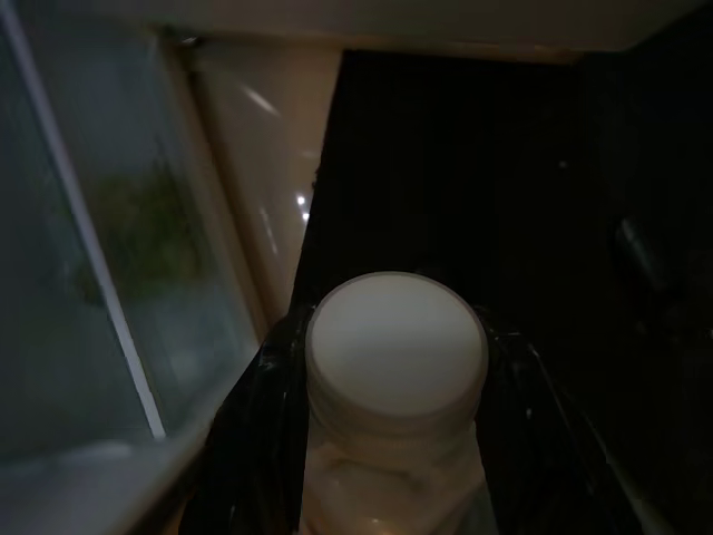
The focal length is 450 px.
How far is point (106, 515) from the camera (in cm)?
28.6
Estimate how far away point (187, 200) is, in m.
0.573
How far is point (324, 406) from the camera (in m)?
0.081
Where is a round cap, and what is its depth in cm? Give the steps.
Location: (397, 344)
Edges: (308, 344), (485, 344)
Span in pixels = 485 - 308 = 177 px
Actual span ≈ 3.3 cm
Distance = focal length × actual span / span in pixels = 450 × 3.3 / 177 = 8.4 cm
